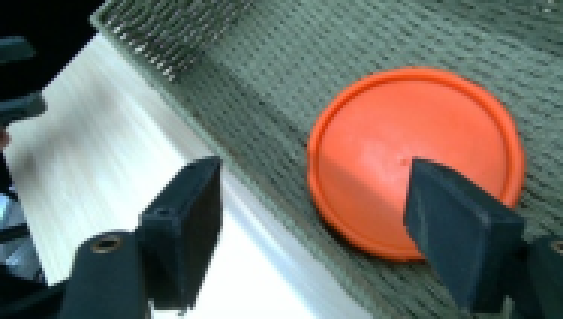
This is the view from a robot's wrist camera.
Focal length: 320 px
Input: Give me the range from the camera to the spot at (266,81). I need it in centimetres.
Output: 33.7 cm
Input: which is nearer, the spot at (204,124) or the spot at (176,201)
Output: The spot at (176,201)
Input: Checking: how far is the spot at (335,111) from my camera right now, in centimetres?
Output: 26.9 cm
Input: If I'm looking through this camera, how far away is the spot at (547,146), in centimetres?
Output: 22.3 cm
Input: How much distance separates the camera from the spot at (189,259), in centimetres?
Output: 7.3 cm
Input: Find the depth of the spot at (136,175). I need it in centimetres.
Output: 36.7 cm
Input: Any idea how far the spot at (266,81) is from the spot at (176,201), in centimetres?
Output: 27.9 cm
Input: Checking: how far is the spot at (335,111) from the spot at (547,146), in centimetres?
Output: 15.3 cm
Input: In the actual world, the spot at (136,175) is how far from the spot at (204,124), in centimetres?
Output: 21.2 cm
